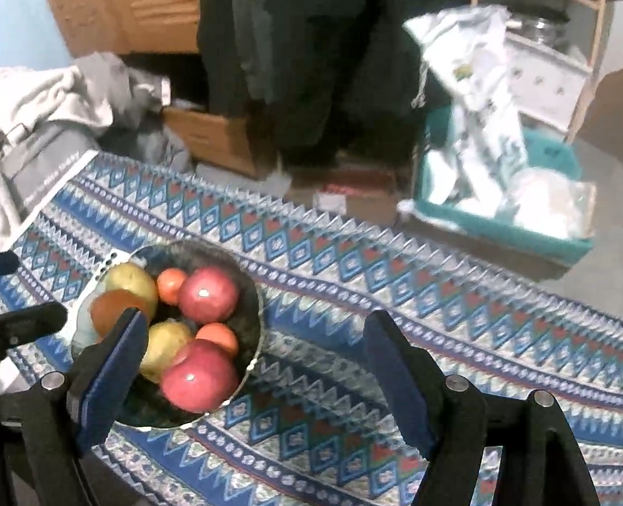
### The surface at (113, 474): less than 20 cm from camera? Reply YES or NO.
NO

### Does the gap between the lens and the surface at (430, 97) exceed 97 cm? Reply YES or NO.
NO

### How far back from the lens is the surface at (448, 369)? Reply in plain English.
About 34.7 cm.

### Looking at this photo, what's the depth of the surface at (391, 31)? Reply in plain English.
45.6 cm from the camera.

